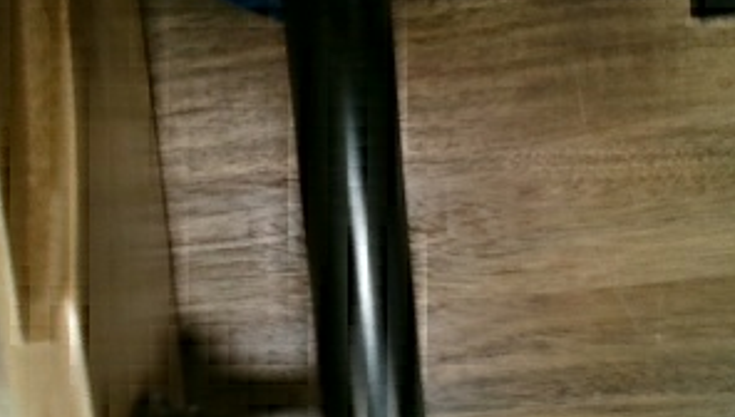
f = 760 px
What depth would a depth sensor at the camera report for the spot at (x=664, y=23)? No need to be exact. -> 224mm
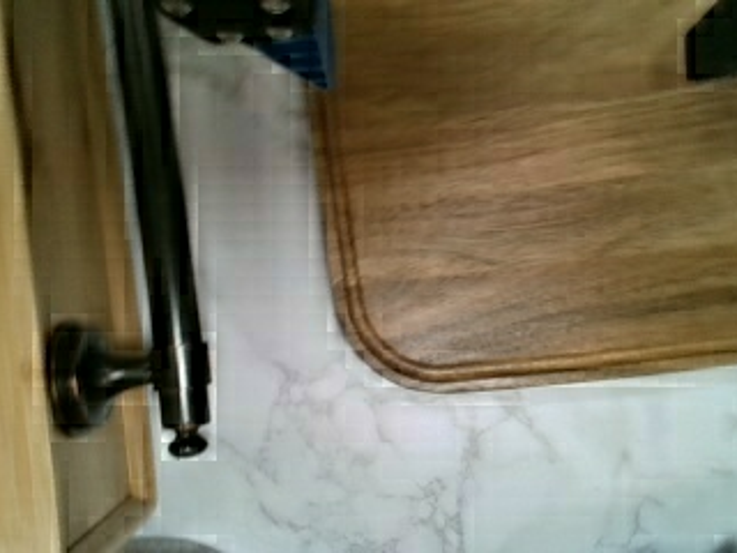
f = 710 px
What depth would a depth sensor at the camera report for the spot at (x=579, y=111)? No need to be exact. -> 388mm
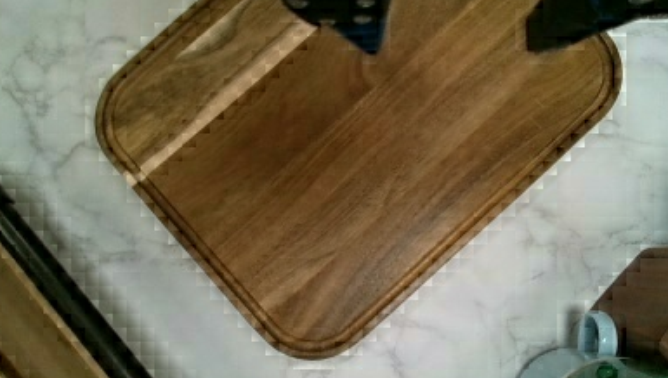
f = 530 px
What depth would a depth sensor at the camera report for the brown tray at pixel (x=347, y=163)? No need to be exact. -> 453mm
